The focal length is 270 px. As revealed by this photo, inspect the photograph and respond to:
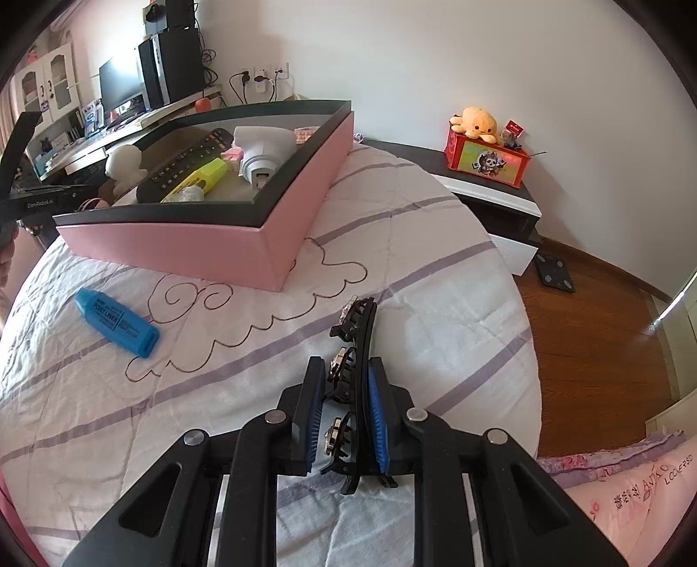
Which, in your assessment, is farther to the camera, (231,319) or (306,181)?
(306,181)

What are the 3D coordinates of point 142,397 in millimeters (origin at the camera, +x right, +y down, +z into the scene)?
(-110, 54, 109)

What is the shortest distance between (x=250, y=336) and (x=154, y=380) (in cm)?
6.3

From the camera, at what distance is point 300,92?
0.947 meters

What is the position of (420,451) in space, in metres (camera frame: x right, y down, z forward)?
(0.021, 0.041, 0.063)

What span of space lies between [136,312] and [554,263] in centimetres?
171.1

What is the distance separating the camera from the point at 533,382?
0.378 ft

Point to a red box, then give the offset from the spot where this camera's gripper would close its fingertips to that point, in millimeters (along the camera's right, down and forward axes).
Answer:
(486,159), offset (557, -578, 712)

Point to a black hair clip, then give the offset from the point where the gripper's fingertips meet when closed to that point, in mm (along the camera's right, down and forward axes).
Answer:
(355, 384), offset (4, -2, -25)

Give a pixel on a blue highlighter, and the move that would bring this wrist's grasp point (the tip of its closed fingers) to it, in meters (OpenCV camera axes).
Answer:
(116, 321), offset (-0.145, -0.022, -0.004)

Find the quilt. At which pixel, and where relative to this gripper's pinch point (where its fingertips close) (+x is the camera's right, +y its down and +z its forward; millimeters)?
(244, 393), offset (-47, 8, -14)

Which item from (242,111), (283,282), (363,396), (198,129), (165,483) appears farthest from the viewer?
(198,129)

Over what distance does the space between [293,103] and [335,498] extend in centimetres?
36.1

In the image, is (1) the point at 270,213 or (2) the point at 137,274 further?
(2) the point at 137,274

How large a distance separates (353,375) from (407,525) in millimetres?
71

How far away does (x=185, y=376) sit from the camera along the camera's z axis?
0.118m

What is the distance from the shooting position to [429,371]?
0.397ft

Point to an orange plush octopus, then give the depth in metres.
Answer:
[477,122], 0.748 metres

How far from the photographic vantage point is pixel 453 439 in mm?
61

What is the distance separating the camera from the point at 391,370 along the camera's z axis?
0.401ft

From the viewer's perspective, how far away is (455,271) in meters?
0.160

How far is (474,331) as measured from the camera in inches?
5.27
